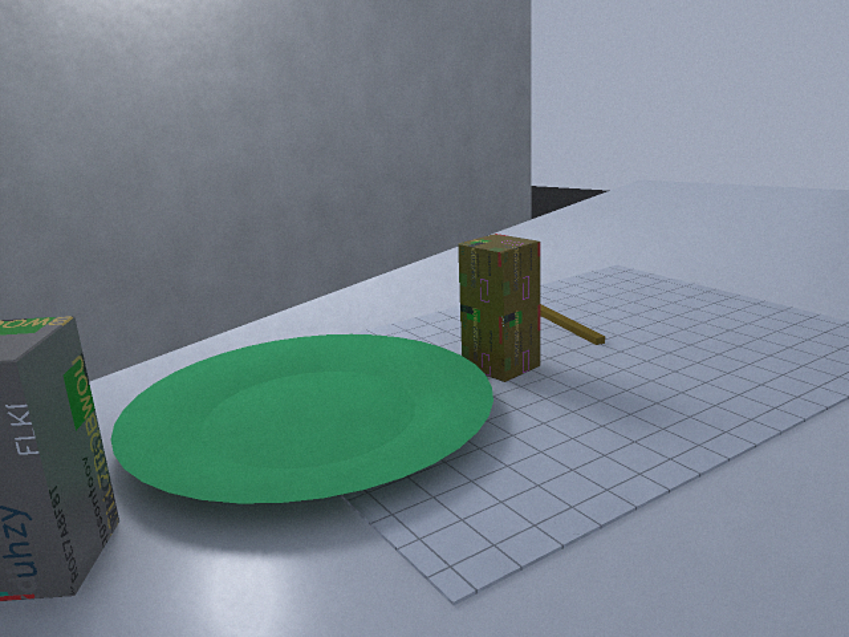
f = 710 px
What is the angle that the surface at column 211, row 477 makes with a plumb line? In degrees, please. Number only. 80
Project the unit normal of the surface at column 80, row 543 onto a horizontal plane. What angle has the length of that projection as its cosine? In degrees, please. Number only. 0
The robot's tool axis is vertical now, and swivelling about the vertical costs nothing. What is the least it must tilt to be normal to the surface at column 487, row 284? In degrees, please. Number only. 90
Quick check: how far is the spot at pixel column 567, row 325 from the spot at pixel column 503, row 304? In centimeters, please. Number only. 13.4
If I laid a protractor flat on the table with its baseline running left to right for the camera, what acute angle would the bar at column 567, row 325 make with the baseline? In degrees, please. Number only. 67
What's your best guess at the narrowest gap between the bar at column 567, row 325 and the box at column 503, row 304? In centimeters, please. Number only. 6.4
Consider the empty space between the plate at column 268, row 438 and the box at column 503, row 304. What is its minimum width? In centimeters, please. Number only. 0.8
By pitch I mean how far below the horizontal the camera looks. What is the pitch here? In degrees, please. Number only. 19
